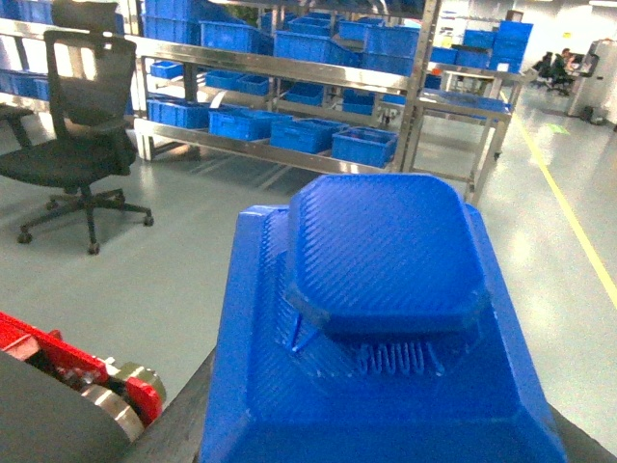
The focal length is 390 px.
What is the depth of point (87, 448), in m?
0.357
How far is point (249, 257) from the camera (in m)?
0.074
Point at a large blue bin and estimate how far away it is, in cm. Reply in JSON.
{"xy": [371, 346], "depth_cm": 6.2}
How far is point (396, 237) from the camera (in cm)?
6.7
